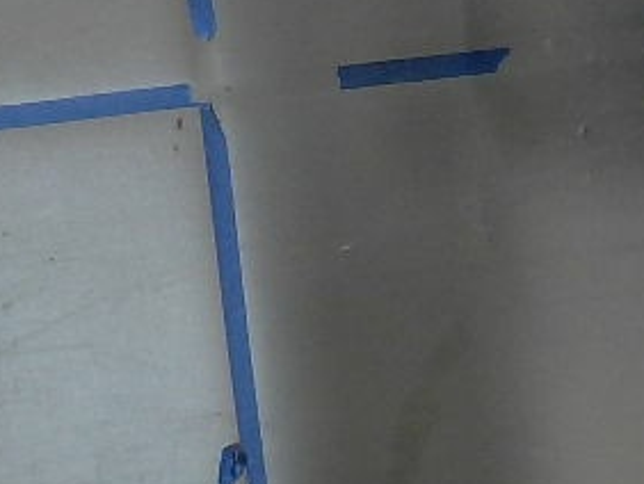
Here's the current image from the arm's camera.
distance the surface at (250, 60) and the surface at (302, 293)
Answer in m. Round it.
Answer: 0.11
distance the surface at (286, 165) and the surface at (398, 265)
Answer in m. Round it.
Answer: 0.07
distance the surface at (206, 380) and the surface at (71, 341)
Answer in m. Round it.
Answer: 0.06
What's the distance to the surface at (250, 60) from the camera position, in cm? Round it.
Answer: 45
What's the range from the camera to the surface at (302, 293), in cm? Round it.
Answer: 47
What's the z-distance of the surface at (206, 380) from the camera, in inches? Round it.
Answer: 19
